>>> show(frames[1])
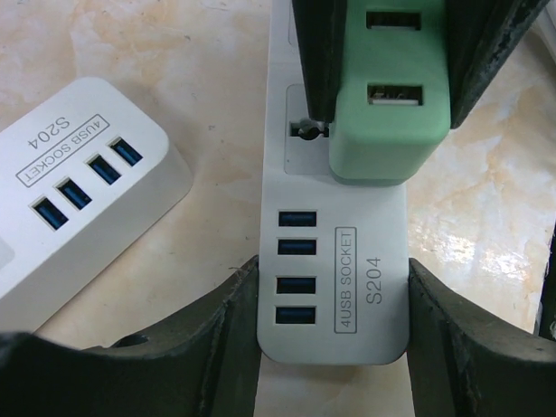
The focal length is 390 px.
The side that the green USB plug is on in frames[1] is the right.
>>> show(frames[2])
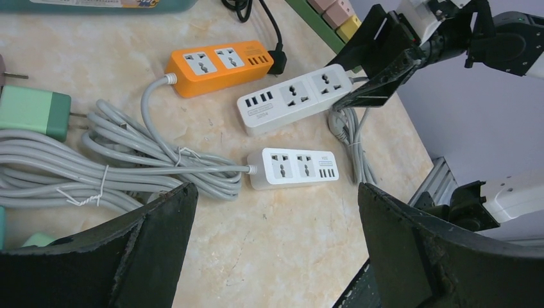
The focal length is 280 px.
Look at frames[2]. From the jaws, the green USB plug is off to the left as seen in the photo.
